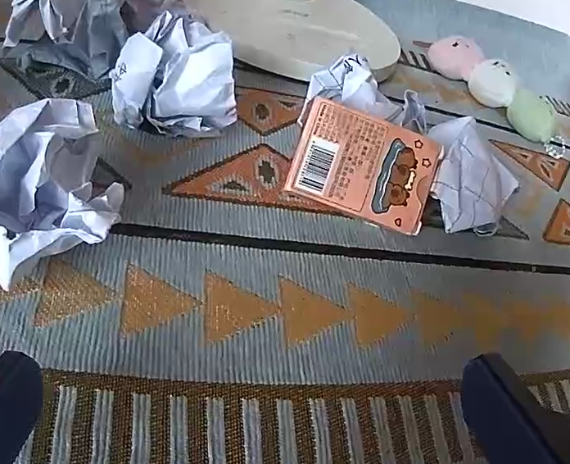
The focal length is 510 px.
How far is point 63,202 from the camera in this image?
13.9 cm

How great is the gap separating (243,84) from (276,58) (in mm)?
24

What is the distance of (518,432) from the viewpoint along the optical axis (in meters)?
0.08

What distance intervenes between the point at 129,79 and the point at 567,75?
0.45 m

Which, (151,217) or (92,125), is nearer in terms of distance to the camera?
(92,125)

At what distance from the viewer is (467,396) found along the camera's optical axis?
0.10 metres

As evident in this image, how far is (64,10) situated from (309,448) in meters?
0.19

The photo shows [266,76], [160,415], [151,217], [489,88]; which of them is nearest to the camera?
[160,415]

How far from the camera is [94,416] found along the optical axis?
12.2cm

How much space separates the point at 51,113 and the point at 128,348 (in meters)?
0.07

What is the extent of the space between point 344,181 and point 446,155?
0.05 meters

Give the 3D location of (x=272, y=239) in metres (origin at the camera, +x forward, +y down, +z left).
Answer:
(0.188, 0.003, 0.005)

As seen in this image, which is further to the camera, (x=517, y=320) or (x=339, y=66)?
(x=339, y=66)

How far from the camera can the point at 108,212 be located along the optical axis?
128 mm

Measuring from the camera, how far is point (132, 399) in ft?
0.43

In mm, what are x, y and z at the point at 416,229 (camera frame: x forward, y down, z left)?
(198, -1, -53)

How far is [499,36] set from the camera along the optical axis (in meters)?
0.43

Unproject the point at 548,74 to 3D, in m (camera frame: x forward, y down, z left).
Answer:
(0.434, -0.152, -0.264)

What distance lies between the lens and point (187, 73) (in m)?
0.18

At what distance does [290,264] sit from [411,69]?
222 mm

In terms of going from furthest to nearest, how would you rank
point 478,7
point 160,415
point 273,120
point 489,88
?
1. point 478,7
2. point 489,88
3. point 273,120
4. point 160,415

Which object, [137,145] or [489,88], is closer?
[137,145]

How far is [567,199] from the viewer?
28.9cm
